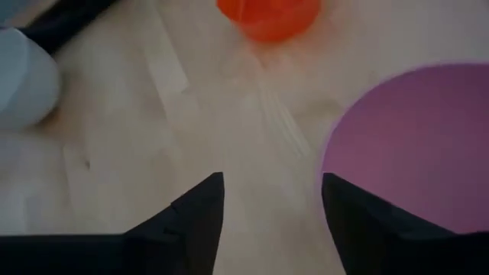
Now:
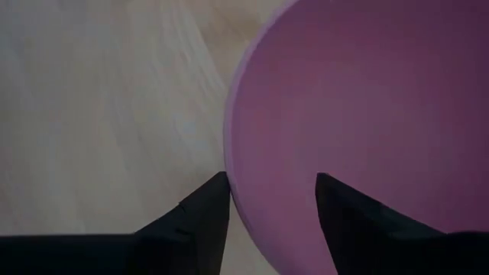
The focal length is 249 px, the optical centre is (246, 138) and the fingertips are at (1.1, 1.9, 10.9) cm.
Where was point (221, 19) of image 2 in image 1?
[306, 105]
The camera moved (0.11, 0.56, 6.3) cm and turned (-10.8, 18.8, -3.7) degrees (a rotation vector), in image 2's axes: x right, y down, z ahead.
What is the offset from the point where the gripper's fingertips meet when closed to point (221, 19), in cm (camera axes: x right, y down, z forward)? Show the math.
Match in image 1: (306, 105)
Lens distortion: small
With the camera's turn undone = (306, 105) rotated by (10.8, -18.8, 3.7) degrees = (227, 58)
Shift in y = 58 - 19 = 39 px
Pixels from centre = 58 - 138 = -80 px
Depth = (focal length * move down - pixels from centre * move ahead) / shift = (249 * 0.56 - (-80) * 6.3) / 39 = (139.44 - (-504)) / 39 = 643.44 / 39 = 16.5 cm
Right of the camera = (x - centre x) * depth / focal length = (221 - 246) * 16.5 / 249 = -1.7 cm
Down from the camera = (y - centre y) * depth / focal length = (19 - 138) * 16.5 / 249 = -7.9 cm
From the fingertips = (right, down, depth) - fingertips = (-1.7, -7.9, 16.5) - (1.1, 1.9, 10.9) = (-2.8, -9.8, 5.6) cm
Between the fingers? no
